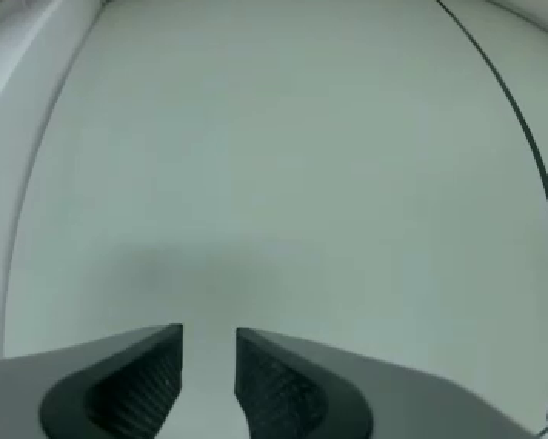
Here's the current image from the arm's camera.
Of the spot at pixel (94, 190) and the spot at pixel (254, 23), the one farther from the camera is the spot at pixel (254, 23).
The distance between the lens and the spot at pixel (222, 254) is 45.1 cm.
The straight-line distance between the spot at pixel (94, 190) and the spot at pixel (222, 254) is 37.1 cm.
